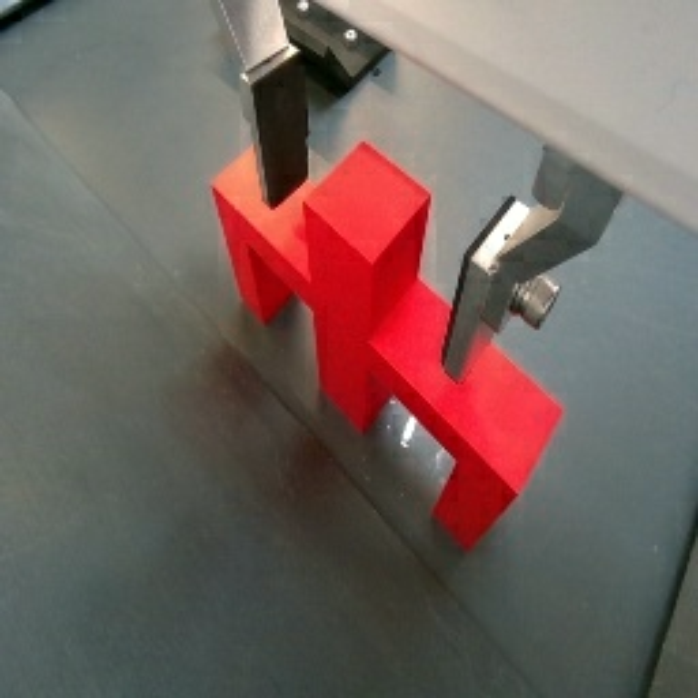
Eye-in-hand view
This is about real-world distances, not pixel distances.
> Please compute the straight-line distance between the spot at x=77, y=96 and the spot at x=661, y=516.
42.9 cm
> Please compute the straight-line distance between the spot at x=254, y=80 and the spot at x=489, y=462.
12.3 cm
> Please compute the straight-line distance between the spot at x=530, y=625 and the spot at x=323, y=440.
11.0 cm
> Who is nearer to the camera, the spot at x=254, y=80 or the spot at x=72, y=443?
the spot at x=254, y=80
> Which one is farther, camera-wise: the spot at x=77, y=96 or the spot at x=489, y=462?
the spot at x=77, y=96
> Estimate the camera's range to the spot at x=530, y=625.
18.0 cm
> Tell me if the spot at x=323, y=440 is beyond 50 cm from the camera. Write 1 for yes and 0 for no.
0
> How far away does the spot at x=661, y=516 sit from the point where this was shot?
19.6 cm
